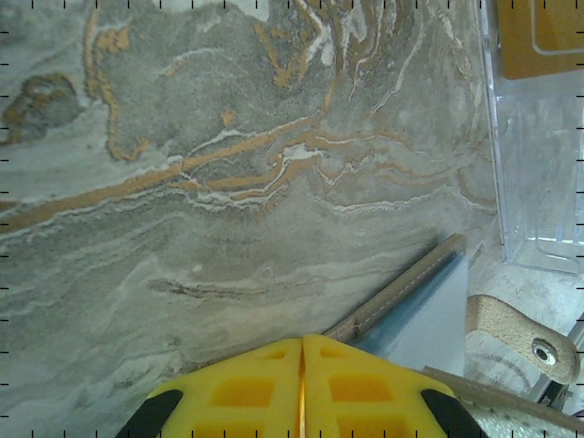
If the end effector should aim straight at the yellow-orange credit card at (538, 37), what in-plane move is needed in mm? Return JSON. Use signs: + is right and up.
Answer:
{"right_mm": 77, "up_mm": 76}
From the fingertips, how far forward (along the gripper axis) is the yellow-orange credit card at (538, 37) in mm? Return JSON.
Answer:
{"value_mm": 61}
